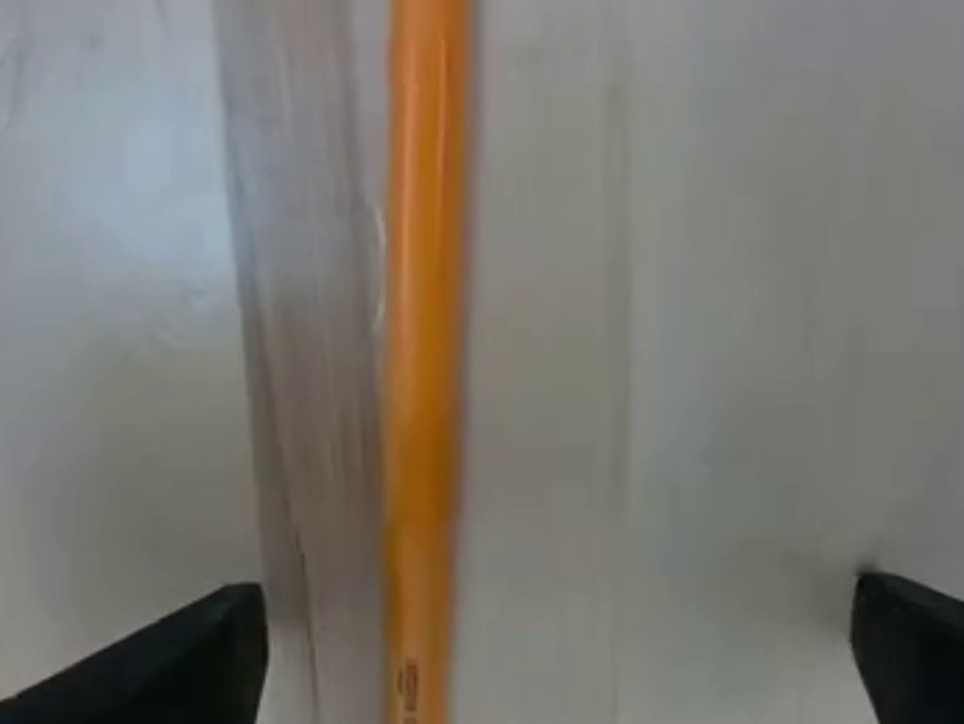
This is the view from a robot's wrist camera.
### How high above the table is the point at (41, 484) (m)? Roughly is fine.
Its height is 0.00m.

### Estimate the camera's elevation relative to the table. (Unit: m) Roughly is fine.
The camera is at 0.10m.

